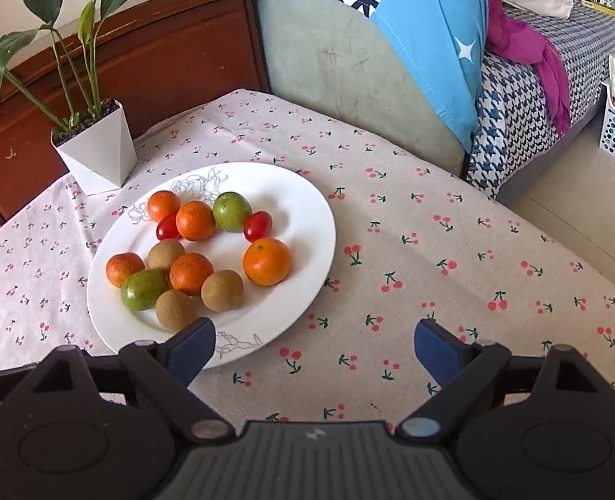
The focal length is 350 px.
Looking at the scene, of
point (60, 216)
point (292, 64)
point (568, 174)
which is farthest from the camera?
point (568, 174)

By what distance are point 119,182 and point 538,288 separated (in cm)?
42.2

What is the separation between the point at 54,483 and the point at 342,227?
255 millimetres

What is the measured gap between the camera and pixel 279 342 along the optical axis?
22.3 cm

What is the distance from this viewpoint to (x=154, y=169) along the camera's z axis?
15.14 inches

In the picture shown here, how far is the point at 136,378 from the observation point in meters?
0.071

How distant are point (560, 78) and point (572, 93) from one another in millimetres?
192

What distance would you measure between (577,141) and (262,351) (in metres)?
1.130

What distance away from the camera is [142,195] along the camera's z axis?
34.8 cm

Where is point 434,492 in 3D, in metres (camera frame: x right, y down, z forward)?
(0.018, 0.035, 0.041)

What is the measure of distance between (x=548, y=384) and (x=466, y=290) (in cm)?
17.3

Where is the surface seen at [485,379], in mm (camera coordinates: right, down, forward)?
(39, 29, 69)

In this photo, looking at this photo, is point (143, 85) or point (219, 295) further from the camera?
point (143, 85)

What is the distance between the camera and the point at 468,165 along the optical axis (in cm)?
38.2

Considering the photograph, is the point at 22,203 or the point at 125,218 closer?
the point at 125,218

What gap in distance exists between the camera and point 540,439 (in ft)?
0.153

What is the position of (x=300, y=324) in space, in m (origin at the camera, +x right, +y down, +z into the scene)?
(-0.005, 0.048, 0.229)

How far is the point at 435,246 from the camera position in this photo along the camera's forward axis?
253 millimetres

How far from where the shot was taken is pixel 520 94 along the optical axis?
1.321 ft

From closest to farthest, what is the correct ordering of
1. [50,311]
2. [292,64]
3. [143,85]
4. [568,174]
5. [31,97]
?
[50,311], [31,97], [143,85], [292,64], [568,174]

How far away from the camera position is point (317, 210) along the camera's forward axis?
274mm

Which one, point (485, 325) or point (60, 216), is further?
point (60, 216)

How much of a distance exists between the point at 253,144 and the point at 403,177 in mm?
168
